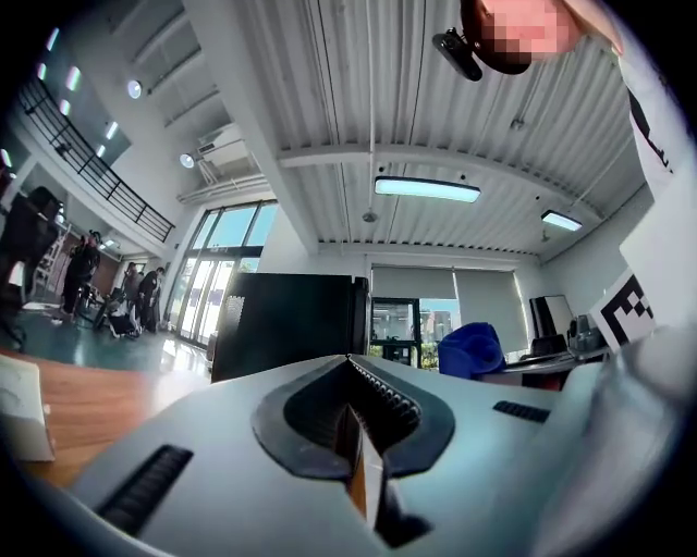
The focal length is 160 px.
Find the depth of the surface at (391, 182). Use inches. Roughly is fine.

Maybe 60 inches.

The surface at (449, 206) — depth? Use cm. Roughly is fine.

Close to 213 centimeters.

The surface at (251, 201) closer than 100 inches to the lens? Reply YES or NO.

NO

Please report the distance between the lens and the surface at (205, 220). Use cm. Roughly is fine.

It's 475 centimeters away.

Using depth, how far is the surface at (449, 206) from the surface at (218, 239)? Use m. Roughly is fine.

Estimated: 5.93 meters.

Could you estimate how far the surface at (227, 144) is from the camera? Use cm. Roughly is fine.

The depth is 322 centimeters.

